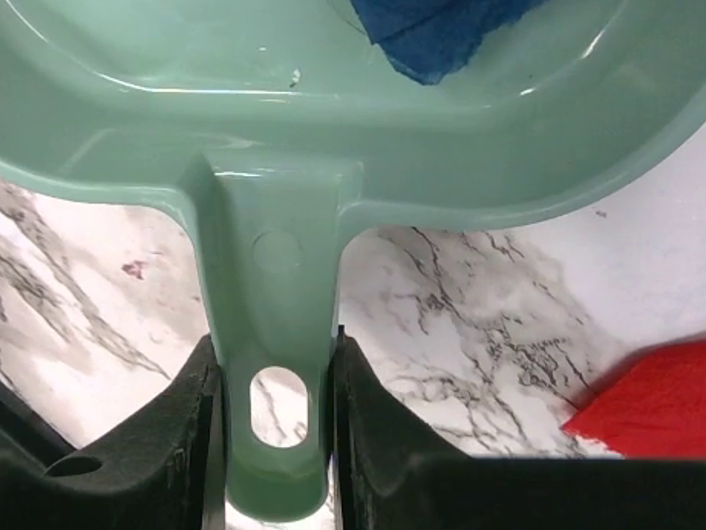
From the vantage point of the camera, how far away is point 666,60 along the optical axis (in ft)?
0.314

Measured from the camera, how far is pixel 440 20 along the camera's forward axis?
11.0cm

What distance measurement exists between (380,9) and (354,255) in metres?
0.073

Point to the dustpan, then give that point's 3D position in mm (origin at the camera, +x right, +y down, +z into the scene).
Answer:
[199, 71], at (-31, -39, 121)

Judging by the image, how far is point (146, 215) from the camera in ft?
0.579

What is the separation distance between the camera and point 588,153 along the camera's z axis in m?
0.101

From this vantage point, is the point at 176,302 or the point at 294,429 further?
the point at 294,429

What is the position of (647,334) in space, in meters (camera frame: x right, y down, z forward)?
(0.077, 0.018, 0.162)

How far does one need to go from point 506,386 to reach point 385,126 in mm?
98

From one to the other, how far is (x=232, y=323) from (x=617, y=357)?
10.9cm

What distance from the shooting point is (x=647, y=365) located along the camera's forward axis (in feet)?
0.533

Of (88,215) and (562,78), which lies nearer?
(562,78)

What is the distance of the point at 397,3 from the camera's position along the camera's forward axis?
108 mm

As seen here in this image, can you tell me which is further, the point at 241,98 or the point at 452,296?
the point at 452,296

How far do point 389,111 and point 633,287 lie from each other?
0.080 meters

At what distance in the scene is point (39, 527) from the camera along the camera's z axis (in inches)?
1.40

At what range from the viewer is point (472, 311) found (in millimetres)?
170

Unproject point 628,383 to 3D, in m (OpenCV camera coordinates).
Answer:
(0.073, 0.032, 0.165)
